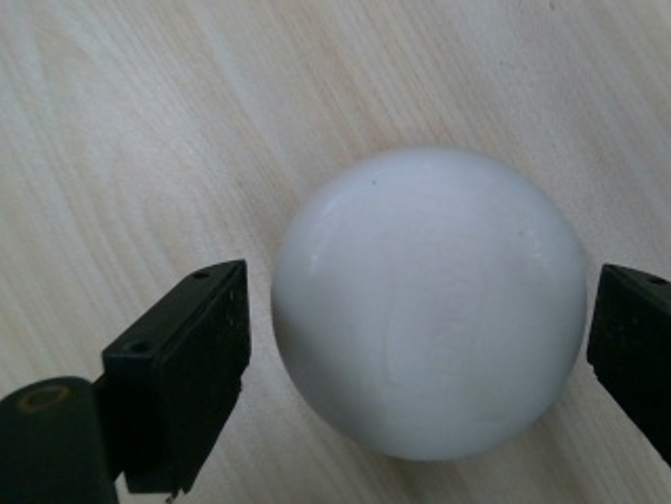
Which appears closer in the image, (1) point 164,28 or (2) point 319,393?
(2) point 319,393

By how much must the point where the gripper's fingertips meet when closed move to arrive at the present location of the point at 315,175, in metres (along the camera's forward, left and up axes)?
(0.012, 0.024, 0.027)

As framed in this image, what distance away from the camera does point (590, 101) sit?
11.3 cm

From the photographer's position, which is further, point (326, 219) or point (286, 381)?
point (286, 381)

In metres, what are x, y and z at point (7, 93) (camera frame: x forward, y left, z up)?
(0.130, 0.088, 0.043)

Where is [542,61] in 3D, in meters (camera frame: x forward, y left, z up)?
(0.114, -0.054, 0.049)

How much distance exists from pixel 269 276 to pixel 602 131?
0.318ft

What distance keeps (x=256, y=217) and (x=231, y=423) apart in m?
0.058

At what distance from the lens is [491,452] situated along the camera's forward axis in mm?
124

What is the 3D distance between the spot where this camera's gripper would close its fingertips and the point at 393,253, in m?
0.025

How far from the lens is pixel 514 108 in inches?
4.56

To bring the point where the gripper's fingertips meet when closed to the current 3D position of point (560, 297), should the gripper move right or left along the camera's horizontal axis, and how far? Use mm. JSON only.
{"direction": "right", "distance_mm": 26}

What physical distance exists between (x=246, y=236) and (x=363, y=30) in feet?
0.205

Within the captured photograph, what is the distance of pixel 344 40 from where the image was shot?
0.119 meters

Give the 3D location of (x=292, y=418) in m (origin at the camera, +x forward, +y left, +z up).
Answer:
(0.129, 0.012, -0.047)

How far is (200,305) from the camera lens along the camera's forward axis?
0.254 ft

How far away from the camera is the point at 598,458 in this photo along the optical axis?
0.121m

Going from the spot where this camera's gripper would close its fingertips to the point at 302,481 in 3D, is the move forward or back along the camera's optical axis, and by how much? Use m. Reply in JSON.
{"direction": "forward", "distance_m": 0.019}

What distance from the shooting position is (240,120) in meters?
0.124

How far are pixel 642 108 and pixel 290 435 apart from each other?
130 mm

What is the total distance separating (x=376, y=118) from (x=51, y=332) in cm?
10.8

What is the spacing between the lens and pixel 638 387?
7.6 cm

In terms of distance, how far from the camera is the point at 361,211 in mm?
89

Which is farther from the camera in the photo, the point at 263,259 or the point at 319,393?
the point at 263,259

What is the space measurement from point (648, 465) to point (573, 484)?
2.2cm
